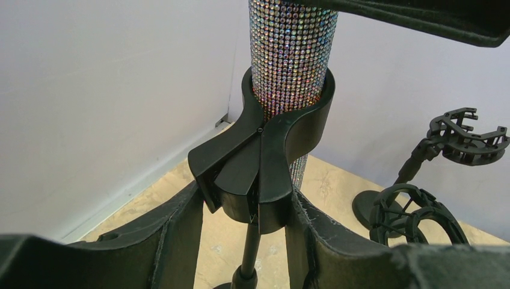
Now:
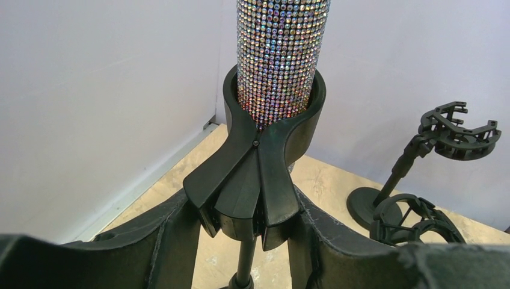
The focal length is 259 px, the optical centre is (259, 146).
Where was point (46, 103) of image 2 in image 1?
[73, 87]
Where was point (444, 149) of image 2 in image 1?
[452, 154]
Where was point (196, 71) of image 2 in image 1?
[212, 69]
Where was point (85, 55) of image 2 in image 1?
[111, 45]
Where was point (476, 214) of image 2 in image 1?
[484, 224]
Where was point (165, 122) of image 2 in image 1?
[179, 116]
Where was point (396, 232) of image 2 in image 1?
[395, 220]
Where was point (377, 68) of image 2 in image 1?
[388, 73]
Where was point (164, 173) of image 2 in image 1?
[175, 165]
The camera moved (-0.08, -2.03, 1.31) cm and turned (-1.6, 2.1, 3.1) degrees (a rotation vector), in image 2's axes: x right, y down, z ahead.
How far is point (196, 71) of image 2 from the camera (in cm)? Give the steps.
Same point in image 1: (212, 69)
Lens distortion: small
Corrected for the turn = (212, 69) rotated by (1.6, -2.1, -3.1) degrees = (197, 63)
Shift in y = 63 - 71 = -8 px, too small to triangulate
Depth ≈ 55.6 cm
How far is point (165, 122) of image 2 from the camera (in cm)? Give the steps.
Same point in image 1: (179, 116)
Lens distortion: small
Corrected for the turn = (179, 116) rotated by (1.6, -2.1, -3.1) degrees = (166, 113)
Shift in y = 113 - 122 = -9 px, too small to triangulate
Depth ≈ 51.8 cm
